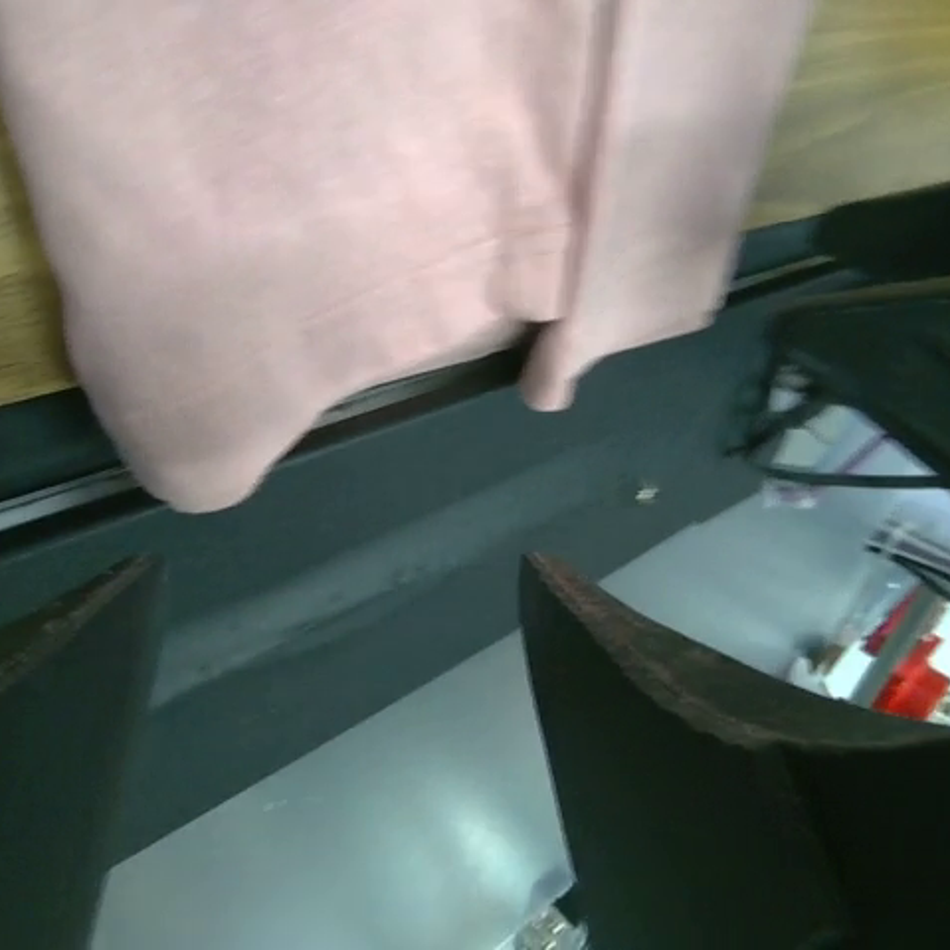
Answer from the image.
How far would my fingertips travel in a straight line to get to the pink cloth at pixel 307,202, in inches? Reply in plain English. The pink cloth at pixel 307,202 is 3.1in away.
